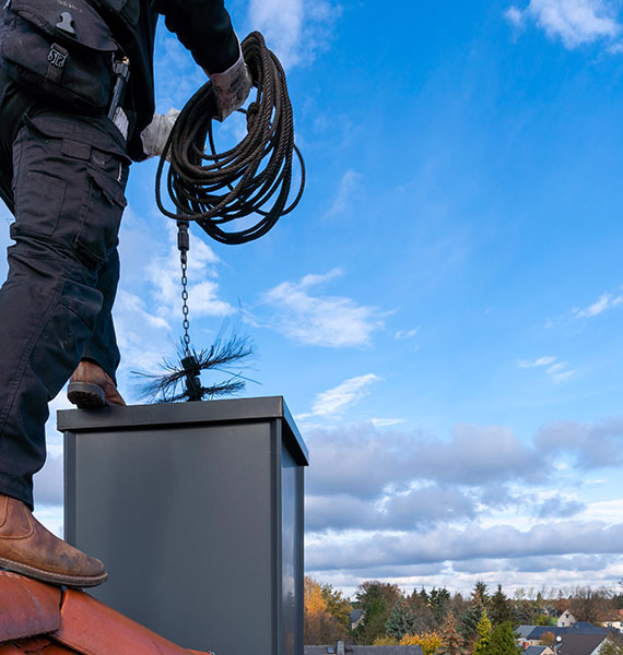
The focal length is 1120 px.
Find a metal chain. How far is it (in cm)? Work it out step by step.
Location: (184, 278)
Opposite edges: (181, 218), (187, 356)
Span in pixels = sqrt((187 - 181)**2 + (356 - 218)**2) = 138 px
Actual span ~ 34.1 cm
Depth = focal length * actual span / span in pixels = 1120 * 34.1 / 138 = 276.8 cm
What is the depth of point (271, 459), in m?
2.119
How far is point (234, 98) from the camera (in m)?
2.588
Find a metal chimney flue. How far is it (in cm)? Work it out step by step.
Location: (194, 517)
Opposite edges: (108, 408), (298, 653)
Span in pixels = sqrt((298 - 108)**2 + (653 - 408)**2) = 310 px
Actual span ~ 59.1 cm
Depth = focal length * actual span / span in pixels = 1120 * 59.1 / 310 = 213.5 cm
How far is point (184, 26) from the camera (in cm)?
223.1
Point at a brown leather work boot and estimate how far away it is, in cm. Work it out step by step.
Location: (92, 388)
Opposite edges: (71, 376), (124, 404)
Span in pixels = sqrt((124 - 71)**2 + (404 - 376)**2) = 60 px
Actual span ~ 11.8 cm
Depth = focal length * actual span / span in pixels = 1120 * 11.8 / 60 = 220.3 cm
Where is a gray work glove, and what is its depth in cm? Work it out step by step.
Location: (232, 86)
Opposite edges: (221, 121), (239, 42)
Span in pixels = sqrt((239 - 221)**2 + (121 - 42)**2) = 81 px
Actual span ~ 18.6 cm
Depth = focal length * actual span / span in pixels = 1120 * 18.6 / 81 = 257.2 cm
